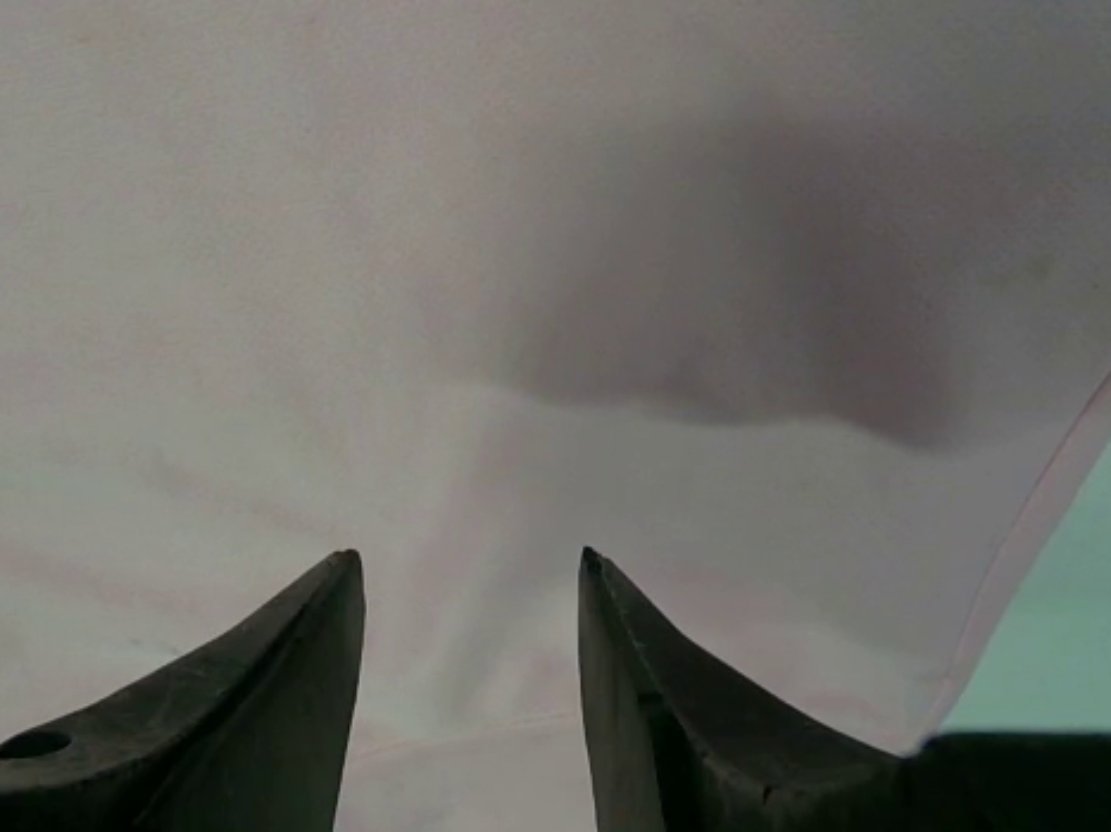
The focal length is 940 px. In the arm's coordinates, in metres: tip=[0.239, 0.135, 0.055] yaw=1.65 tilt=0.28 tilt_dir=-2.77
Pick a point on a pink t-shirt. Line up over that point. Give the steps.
Pink t-shirt: pixel (748, 246)
Where the gripper would land: (494, 421)
Offset right in the picture ~ 0.044 m
Offset up in the picture ~ 0.038 m
Picture right, in the arm's axes = (cos(yaw), sin(yaw)) = (cos(1.65), sin(1.65)) = (-0.079, 0.997)
Picture up, in the arm's axes = (-sin(yaw), cos(yaw)) = (-0.997, -0.079)
Move = offset right * picture right + offset up * picture up = 0.044 * (-0.079, 0.997) + 0.038 * (-0.997, -0.079) = (-0.041, 0.041) m
Target = tip + move = (0.239, 0.135) + (-0.041, 0.041) = (0.198, 0.176) m
Distance to move = sqrt((-0.041)**2 + 0.041**2) = 0.058 m
Lined up before moving (within 0.02 m)? 0.058 >= 0.02, so no
